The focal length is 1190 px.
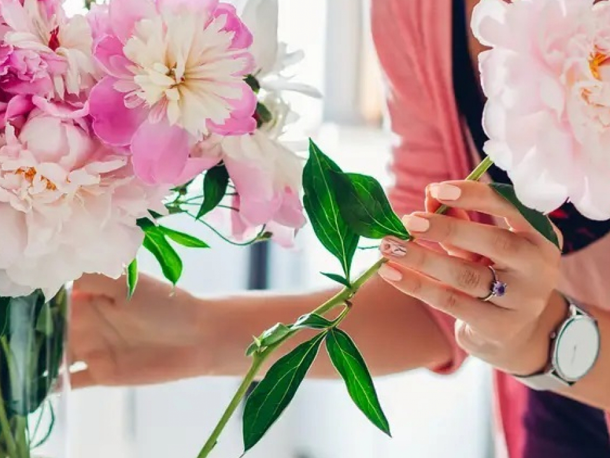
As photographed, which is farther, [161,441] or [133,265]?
[161,441]

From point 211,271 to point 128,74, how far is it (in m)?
1.90

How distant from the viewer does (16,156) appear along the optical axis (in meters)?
0.59

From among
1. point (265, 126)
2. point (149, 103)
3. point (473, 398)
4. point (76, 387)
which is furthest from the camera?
point (473, 398)

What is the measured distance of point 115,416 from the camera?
2.33 m

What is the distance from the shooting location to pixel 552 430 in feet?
4.07

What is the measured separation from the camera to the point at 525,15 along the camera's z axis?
21.7 inches

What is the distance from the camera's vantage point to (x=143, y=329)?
102 cm

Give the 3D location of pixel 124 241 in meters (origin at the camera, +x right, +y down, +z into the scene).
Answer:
(-0.09, 0.01, 0.62)

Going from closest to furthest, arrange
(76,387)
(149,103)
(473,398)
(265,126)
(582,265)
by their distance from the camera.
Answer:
(149,103) < (265,126) < (76,387) < (582,265) < (473,398)

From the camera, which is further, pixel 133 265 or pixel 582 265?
pixel 582 265

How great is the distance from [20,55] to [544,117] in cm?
26

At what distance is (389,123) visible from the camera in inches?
50.6

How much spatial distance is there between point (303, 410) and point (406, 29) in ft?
5.34

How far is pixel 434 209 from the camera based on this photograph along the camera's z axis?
2.38 feet

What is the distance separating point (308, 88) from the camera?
28.6 inches

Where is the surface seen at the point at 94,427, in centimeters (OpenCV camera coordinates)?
(-41, 39, 231)

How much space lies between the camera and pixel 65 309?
28.4 inches

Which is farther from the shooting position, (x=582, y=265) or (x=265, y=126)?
(x=582, y=265)

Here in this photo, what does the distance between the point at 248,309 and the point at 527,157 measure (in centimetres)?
57

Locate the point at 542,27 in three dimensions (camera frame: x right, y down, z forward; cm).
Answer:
(11, -9, 55)

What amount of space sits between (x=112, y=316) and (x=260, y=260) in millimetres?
1601

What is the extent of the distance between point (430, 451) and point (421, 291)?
1.72 metres
